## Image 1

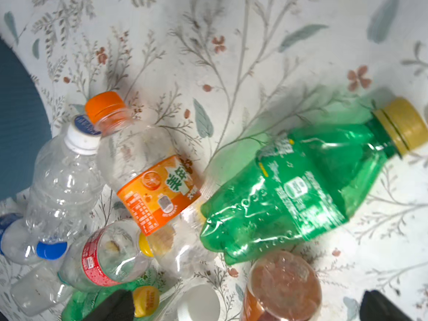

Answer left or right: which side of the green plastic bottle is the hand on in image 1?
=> left
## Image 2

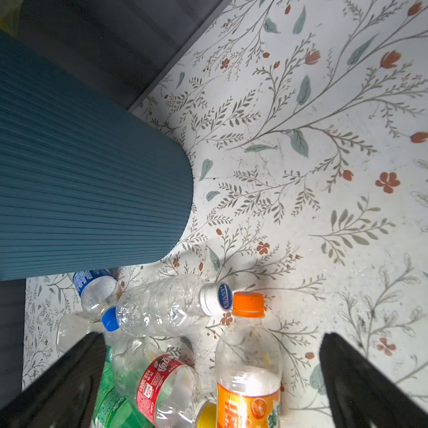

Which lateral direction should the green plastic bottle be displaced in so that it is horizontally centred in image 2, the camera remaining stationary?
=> right
